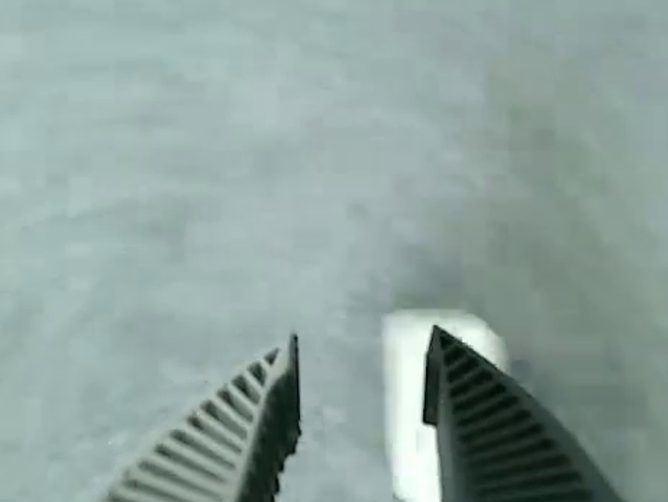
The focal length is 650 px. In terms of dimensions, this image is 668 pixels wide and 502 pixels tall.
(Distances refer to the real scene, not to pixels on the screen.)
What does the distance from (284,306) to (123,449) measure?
63mm

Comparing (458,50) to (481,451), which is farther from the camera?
(458,50)

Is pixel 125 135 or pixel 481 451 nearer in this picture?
pixel 481 451

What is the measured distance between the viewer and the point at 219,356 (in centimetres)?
20.4

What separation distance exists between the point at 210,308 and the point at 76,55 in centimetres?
10.2

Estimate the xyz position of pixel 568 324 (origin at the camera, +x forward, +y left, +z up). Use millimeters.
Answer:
(200, -73, -23)

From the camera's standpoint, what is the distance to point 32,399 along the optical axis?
204 millimetres

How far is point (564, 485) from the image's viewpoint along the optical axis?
8.2 cm

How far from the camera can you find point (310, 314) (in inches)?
8.08

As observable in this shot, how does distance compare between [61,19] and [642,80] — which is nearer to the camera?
[642,80]

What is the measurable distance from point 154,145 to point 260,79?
0.04 m

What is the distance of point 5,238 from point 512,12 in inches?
7.25

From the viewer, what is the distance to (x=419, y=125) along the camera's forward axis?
0.709 feet

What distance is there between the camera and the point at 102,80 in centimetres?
22.8

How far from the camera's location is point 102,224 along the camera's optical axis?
21.6 cm

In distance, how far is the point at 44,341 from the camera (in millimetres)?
208

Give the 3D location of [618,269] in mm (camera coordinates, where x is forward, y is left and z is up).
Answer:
(202, -89, -6)

